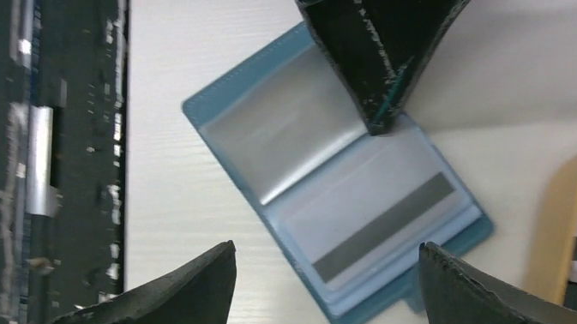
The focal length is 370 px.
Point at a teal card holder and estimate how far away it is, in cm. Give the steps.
Position in the image: (355, 196)
Edges: (268, 229), (417, 126)
Apparent span = √((417 − 268)² + (229 − 126)²) = 181 px
Real span ≈ 10.0 cm
Distance = focal length × real span / apparent span = 370 × 10.0 / 181 = 20.4 cm
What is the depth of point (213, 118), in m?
0.185
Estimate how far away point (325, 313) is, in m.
0.199
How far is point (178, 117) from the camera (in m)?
0.227
